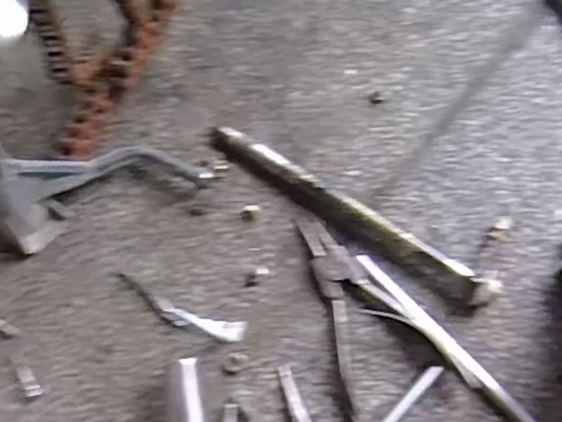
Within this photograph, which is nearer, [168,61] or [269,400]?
[269,400]

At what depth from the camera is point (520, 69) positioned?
512mm

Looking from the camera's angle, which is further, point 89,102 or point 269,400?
point 89,102

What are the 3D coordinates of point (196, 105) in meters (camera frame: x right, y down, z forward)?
(-0.068, -0.085, 0.524)

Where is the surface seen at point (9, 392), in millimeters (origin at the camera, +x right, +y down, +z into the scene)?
(-185, 124, 464)

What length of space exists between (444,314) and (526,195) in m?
0.110

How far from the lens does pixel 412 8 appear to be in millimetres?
537

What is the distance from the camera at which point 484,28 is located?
1.720ft

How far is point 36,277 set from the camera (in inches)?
19.16

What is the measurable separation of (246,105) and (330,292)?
16.5 centimetres

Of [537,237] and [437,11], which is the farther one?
[437,11]

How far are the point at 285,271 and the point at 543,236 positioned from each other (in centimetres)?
19.3

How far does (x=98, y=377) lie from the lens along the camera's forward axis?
46.9 centimetres

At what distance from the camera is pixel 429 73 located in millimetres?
515

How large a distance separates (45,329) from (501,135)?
369 millimetres

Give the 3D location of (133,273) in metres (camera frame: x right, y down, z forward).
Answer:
(-0.107, 0.045, 0.485)

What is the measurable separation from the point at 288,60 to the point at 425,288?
216 millimetres

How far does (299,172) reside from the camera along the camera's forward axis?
0.485m

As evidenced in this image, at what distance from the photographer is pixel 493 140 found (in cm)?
49.6

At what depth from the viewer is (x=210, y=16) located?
54.8cm

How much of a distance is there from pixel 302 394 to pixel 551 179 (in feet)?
0.802
